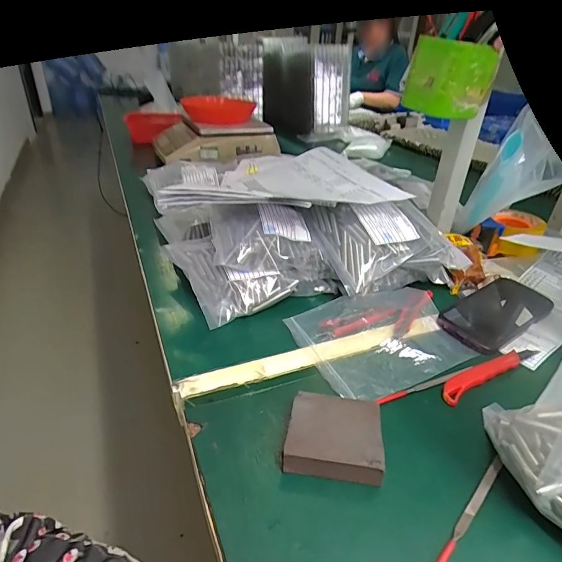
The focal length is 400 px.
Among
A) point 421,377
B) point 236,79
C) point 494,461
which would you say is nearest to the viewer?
point 494,461

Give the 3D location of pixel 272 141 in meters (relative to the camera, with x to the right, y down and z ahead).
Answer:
(-0.025, -0.415, 1.201)

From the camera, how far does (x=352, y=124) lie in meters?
1.875

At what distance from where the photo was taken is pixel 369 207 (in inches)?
23.14

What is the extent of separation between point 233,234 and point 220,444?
0.956ft

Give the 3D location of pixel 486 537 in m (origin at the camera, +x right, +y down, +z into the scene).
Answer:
(0.153, 0.191, 0.302)

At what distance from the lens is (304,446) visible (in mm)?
337

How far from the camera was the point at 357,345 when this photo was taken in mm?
483

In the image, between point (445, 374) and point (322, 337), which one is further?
point (322, 337)

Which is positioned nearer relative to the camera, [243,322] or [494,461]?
[494,461]

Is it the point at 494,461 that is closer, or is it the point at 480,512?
the point at 480,512

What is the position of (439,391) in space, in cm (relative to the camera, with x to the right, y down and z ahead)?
(16.7, 11.7, 42.6)

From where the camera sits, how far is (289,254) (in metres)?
0.559

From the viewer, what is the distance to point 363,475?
0.326 meters

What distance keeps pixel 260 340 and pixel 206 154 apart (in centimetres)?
79.2

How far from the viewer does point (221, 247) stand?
53.8cm

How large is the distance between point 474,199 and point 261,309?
1.388ft

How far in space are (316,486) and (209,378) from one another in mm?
154

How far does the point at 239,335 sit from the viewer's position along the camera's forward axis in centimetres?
54.5

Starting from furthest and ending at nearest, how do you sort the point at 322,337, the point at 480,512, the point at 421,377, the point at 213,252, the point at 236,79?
the point at 236,79 → the point at 213,252 → the point at 322,337 → the point at 421,377 → the point at 480,512

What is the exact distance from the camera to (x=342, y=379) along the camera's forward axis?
42.2cm

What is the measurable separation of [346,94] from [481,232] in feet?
4.300

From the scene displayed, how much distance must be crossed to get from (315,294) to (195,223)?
238mm
